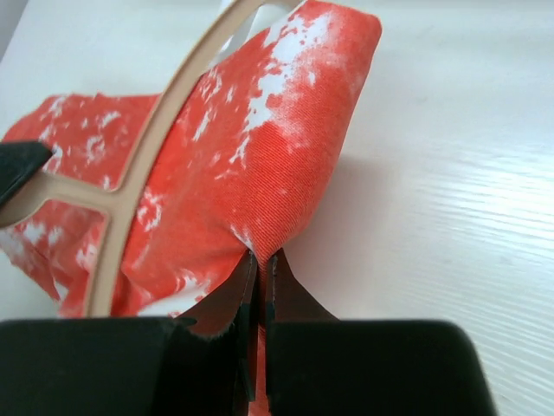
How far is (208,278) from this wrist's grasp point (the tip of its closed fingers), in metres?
0.029

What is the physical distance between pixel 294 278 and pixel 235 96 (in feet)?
0.321

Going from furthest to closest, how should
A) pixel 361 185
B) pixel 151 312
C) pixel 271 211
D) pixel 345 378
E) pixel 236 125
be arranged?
pixel 361 185, pixel 151 312, pixel 236 125, pixel 271 211, pixel 345 378

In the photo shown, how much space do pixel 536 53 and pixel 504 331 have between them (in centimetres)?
17.5

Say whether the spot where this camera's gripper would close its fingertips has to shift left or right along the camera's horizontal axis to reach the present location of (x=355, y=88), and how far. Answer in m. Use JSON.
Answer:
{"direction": "right", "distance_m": 0.037}

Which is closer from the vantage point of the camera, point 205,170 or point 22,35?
point 205,170

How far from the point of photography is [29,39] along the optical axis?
57.0cm

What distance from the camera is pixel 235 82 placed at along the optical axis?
0.170 meters

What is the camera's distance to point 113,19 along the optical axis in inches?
18.15

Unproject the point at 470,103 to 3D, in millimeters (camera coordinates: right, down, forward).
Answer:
(129, -72, 228)

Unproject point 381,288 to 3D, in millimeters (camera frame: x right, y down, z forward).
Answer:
(67, 51, 225)

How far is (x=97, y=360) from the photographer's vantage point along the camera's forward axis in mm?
31

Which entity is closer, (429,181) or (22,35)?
(429,181)

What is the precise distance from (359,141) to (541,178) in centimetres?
11.5

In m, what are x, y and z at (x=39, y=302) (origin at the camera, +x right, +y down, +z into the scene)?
(-0.272, 0.104, 0.384)

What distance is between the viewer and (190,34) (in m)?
0.380

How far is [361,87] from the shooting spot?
148 mm

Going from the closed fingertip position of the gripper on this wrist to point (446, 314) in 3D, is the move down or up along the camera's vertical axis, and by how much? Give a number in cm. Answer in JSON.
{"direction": "down", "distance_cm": 4.3}

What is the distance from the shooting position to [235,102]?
0.160m

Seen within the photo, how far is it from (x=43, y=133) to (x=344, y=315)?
35.6cm

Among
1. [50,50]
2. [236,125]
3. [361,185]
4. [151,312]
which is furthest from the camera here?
[50,50]

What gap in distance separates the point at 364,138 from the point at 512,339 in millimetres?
157

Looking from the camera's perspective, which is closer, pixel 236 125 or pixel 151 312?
pixel 236 125

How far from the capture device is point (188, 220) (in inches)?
6.10

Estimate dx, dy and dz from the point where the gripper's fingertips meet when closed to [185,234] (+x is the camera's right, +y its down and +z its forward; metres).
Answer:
(-0.037, -0.008, 0.007)

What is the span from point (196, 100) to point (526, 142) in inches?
8.19

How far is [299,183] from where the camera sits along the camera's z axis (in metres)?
0.127
